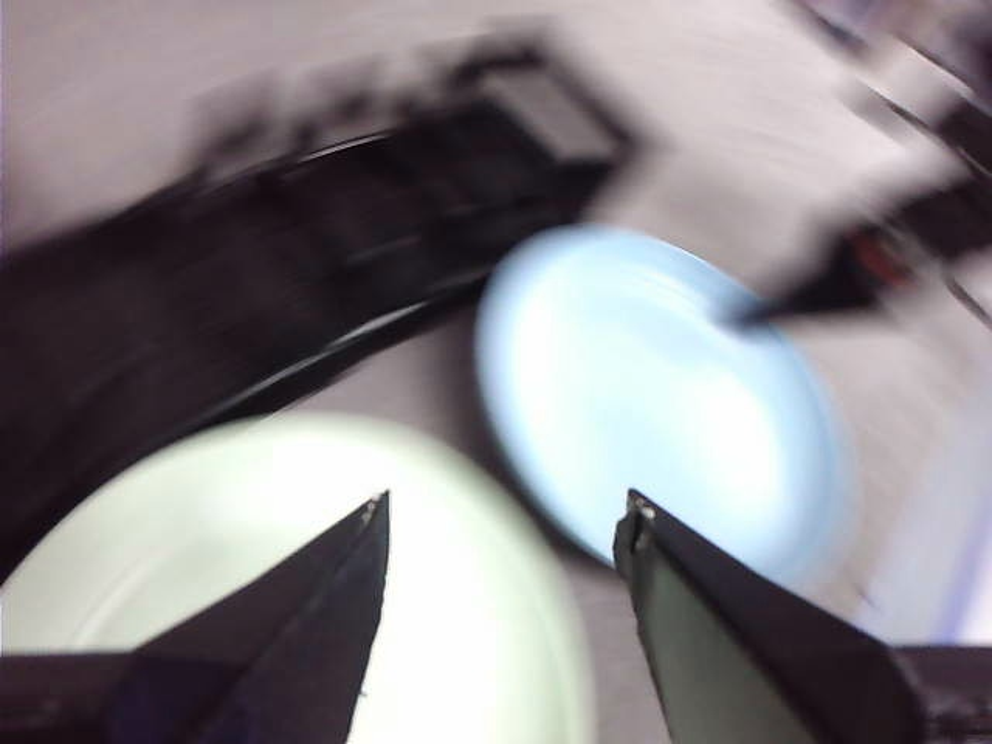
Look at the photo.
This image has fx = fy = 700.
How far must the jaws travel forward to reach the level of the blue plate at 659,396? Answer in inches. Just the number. 9.9
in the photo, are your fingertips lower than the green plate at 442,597 no
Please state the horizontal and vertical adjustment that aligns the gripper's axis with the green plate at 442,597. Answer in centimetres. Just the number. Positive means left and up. [+2.7, -11.5]
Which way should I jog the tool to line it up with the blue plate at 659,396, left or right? right
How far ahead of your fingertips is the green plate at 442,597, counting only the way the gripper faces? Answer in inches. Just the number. 4.8
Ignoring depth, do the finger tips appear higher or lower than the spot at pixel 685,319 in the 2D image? lower
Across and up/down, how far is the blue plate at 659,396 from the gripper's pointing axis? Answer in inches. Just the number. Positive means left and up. [-3.4, -3.1]
